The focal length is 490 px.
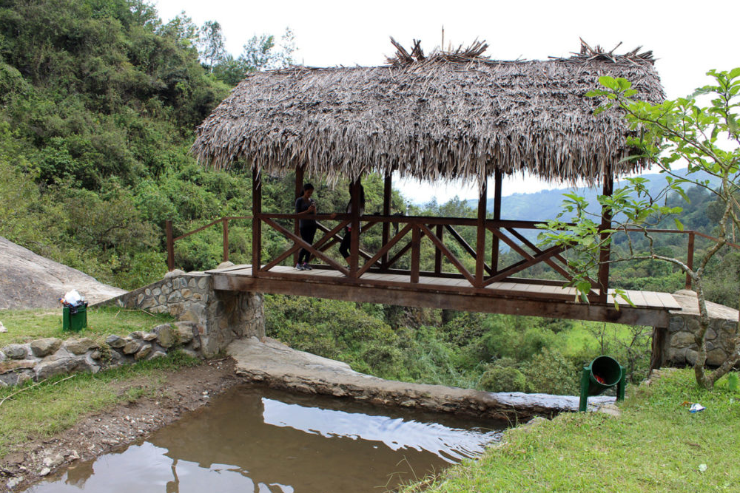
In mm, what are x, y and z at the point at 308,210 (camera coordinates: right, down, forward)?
(-829, -493, 6678)

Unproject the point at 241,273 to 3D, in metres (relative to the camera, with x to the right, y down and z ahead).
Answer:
(-1.88, 0.40, 7.19)

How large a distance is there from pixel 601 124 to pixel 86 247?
399 inches

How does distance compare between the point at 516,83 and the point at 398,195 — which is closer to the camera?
the point at 516,83

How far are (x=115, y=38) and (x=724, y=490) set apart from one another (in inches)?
828

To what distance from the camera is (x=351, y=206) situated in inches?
264

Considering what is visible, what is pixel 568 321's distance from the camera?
14043 millimetres

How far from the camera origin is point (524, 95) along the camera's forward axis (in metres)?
5.80

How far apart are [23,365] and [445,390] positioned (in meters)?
4.85

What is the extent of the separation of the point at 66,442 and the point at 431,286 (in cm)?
409

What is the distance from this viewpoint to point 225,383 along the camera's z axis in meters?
6.76

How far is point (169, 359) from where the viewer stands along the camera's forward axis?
267 inches

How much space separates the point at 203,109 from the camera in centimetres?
1897

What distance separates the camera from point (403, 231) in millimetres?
6032

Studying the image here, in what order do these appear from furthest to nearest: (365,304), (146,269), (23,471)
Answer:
1. (365,304)
2. (146,269)
3. (23,471)

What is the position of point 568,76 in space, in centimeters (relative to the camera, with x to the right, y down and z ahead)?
(241, -207, 598)

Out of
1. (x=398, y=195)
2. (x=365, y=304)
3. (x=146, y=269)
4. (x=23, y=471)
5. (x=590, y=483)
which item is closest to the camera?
(x=590, y=483)

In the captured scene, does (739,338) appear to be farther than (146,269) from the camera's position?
No

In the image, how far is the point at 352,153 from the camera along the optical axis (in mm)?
5861

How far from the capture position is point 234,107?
674 cm

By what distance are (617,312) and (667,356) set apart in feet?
2.53

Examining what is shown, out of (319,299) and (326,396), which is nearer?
(326,396)

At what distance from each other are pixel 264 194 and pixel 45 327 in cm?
1015
